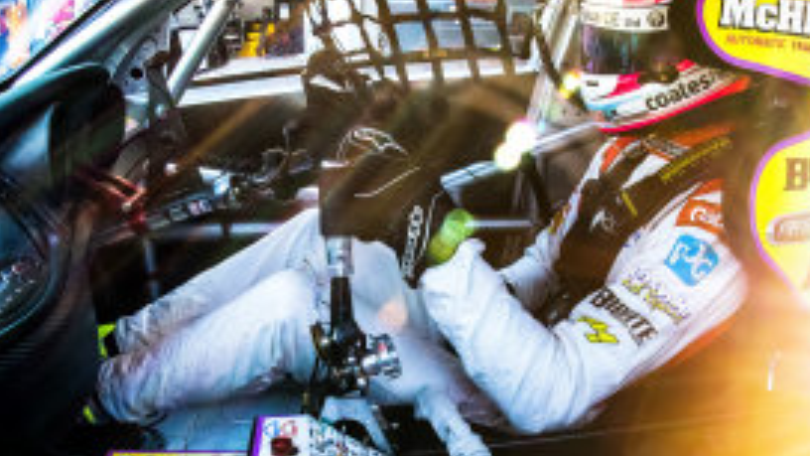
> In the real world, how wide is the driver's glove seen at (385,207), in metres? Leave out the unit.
0.11
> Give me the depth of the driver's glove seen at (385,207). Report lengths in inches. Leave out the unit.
51
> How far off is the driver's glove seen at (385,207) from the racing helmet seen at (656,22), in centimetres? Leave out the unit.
45
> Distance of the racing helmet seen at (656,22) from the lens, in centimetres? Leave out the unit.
138
